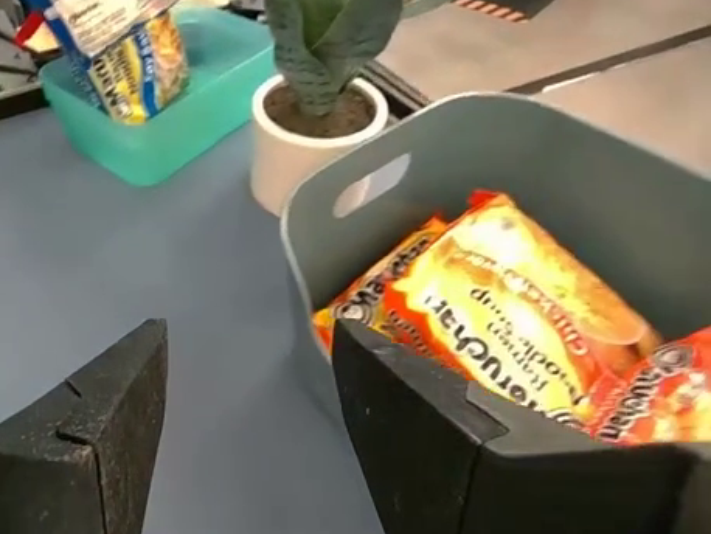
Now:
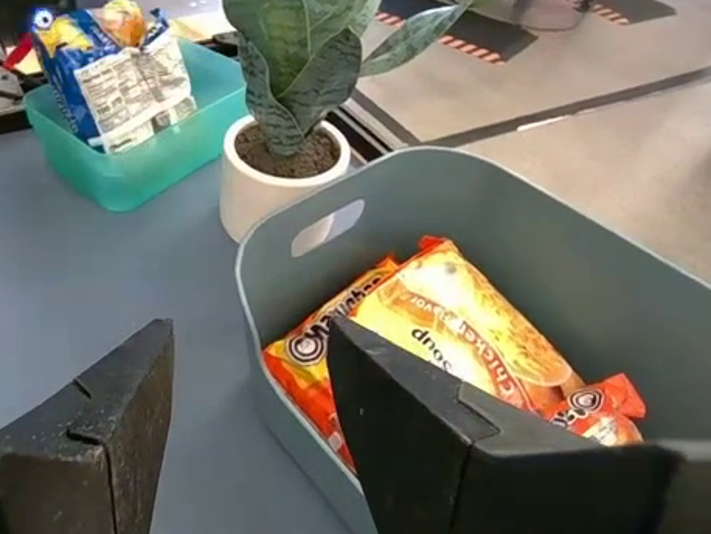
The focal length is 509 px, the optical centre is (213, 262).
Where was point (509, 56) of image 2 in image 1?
[533, 14]
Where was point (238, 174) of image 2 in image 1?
[269, 138]
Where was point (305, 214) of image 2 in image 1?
[346, 173]
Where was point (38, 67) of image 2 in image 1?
[51, 42]
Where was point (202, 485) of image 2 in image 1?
[250, 462]
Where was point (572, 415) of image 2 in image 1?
[657, 373]
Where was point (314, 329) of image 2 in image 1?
[360, 296]
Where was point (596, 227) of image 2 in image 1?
[676, 167]
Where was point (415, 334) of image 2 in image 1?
[474, 294]
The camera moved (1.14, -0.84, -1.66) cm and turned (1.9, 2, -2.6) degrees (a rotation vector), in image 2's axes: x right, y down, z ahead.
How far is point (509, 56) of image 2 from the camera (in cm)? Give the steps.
Same point in image 1: (533, 14)
Lens distortion: small
With the camera's turn undone = (533, 14) rotated by (-1.9, -2, 2.6) degrees = (514, 53)
Shift in x = 514 - 509 = 5 px, too small to triangulate
Depth ~ 250.4 cm
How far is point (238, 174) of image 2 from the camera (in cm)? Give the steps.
Same point in image 1: (269, 138)
Lens distortion: small
With the camera's turn undone = (269, 138) rotated by (-1.9, -2, 2.6) degrees = (256, 158)
Shift in x = 256 - 238 = 18 px
Pixels from centre = 256 - 213 = 43 px
Depth = (focal length * move right - pixels from centre * move ahead) / shift = (509 * 1.14 - 43 * (-1.66)) / 18 = (580.26 - (-71.38)) / 18 = 651.64 / 18 = 36.2 cm
